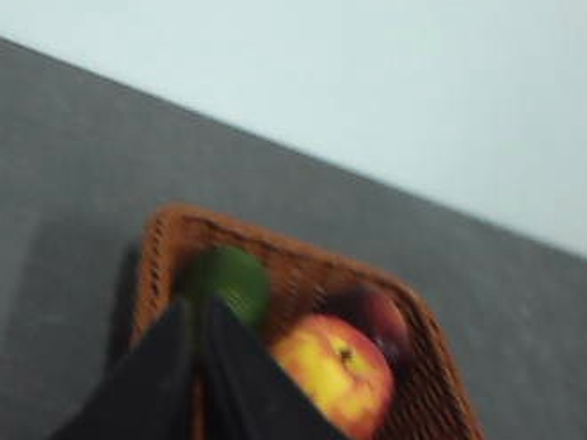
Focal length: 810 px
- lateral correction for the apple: 7 centimetres right
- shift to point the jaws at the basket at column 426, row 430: 12 centimetres right; 24 centimetres down
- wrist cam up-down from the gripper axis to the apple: 18 centimetres down
